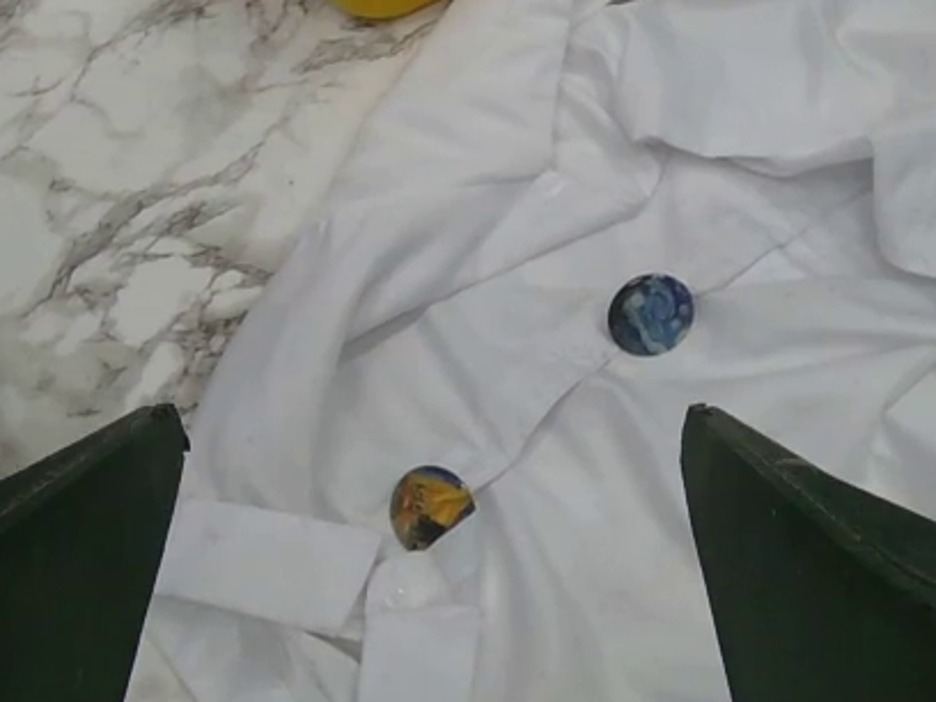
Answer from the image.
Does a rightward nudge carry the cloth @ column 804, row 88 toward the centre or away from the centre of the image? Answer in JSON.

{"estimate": "away from the centre"}

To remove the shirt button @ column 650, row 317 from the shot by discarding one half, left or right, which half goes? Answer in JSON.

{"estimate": "right"}

